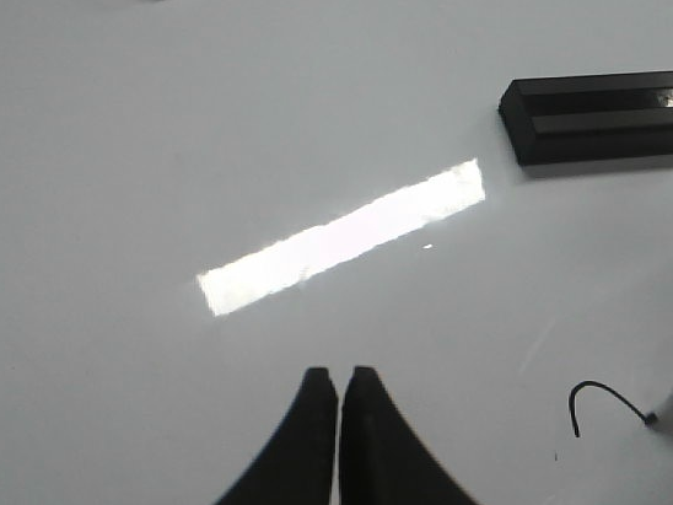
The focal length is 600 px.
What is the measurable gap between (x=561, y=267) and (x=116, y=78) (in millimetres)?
297

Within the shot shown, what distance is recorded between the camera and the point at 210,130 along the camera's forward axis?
1.219 feet

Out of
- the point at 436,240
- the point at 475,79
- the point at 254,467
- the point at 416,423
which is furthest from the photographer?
the point at 475,79

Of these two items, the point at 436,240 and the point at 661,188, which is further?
the point at 661,188

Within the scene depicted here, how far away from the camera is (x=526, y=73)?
0.416 meters

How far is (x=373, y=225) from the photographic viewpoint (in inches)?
13.61

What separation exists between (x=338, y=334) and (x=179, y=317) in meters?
0.081

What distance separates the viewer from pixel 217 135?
370 mm

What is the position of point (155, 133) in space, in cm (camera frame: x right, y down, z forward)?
(-11.0, -7.2, 36.8)

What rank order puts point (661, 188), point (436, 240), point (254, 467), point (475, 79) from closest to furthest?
point (254, 467) < point (436, 240) < point (661, 188) < point (475, 79)

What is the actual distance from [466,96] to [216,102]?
0.163m

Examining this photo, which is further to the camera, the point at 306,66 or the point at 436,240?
the point at 306,66

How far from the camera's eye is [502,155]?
378 millimetres

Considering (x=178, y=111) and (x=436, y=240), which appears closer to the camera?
(x=436, y=240)

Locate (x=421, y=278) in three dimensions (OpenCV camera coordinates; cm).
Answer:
(4.7, 1.4, 33.1)

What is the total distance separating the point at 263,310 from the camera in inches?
12.41

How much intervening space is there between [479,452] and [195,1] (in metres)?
0.349

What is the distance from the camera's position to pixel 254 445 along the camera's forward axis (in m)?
0.282

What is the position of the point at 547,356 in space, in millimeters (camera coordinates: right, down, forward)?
(108, 53, 313)

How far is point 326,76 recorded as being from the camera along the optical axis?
0.401 metres

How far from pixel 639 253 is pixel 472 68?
0.165 meters

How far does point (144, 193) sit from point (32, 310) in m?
0.085

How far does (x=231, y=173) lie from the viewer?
0.356 metres
